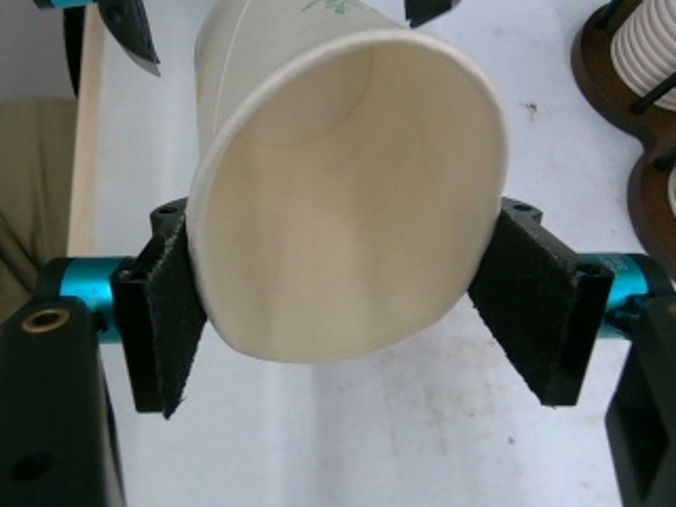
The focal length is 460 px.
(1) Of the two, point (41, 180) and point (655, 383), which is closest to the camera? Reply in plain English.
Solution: Point (655, 383), it seems.
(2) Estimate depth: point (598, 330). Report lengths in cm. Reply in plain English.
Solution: It's 8.1cm away.
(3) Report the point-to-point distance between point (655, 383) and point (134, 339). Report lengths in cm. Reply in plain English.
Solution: Approximately 7.6cm.
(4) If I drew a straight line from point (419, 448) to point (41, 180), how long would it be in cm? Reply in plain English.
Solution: 32.3cm or so.
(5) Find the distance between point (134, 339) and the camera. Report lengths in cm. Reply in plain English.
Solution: Roughly 7.1cm from the viewpoint.
